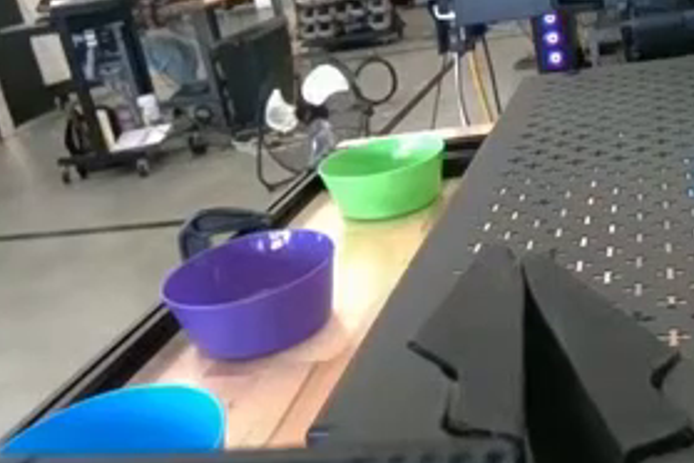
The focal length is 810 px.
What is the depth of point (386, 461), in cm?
3.6
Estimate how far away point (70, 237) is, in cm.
304.5
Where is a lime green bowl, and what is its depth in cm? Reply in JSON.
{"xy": [379, 187], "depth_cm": 61.9}
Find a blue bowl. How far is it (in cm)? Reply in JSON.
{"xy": [135, 421], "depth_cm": 39.7}
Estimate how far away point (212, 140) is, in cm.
369.2
